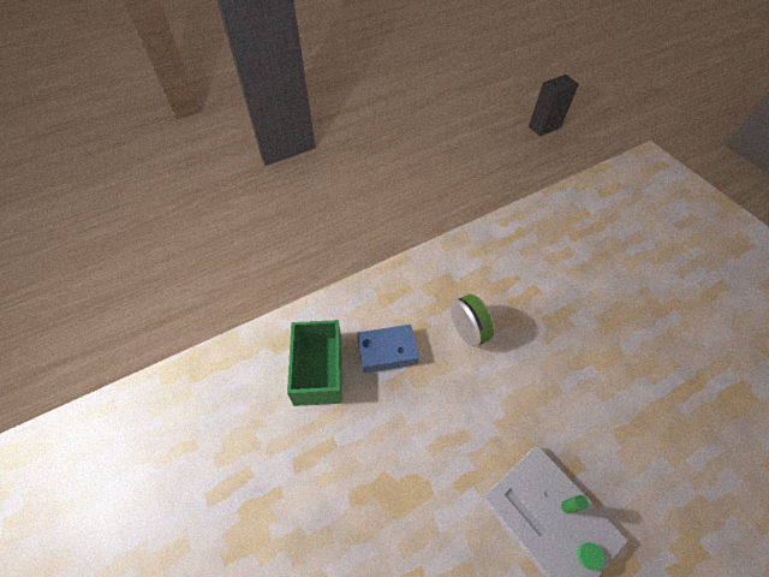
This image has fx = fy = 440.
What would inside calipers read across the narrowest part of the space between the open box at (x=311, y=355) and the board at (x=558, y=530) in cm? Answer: Around 25cm
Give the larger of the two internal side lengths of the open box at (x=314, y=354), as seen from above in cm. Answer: Around 11cm
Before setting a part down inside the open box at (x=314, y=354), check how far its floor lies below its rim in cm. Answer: Around 5cm
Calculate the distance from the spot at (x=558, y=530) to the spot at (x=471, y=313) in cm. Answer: Around 32cm
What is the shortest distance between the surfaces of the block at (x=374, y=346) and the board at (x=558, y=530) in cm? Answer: Around 21cm
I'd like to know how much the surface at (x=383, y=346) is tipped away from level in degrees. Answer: Around 0°
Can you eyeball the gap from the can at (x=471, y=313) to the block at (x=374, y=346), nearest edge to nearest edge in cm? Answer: Around 7cm
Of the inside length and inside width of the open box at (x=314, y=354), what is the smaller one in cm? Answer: Around 7cm
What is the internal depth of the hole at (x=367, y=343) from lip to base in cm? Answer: Around 1cm
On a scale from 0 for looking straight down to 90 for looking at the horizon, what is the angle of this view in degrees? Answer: Around 33°
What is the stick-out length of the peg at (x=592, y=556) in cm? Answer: Around 1cm
